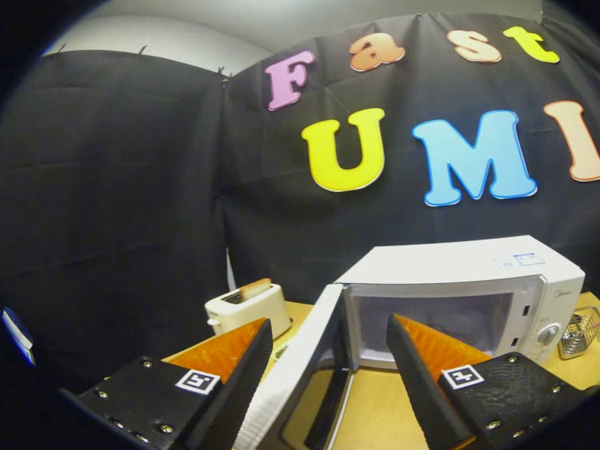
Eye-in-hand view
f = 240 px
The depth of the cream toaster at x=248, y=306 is 514 mm.
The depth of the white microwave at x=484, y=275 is 258 mm.
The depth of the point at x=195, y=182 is 948 mm.
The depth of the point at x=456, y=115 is 542 mm.
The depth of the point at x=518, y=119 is 411 mm.
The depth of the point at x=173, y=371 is 71 mm.
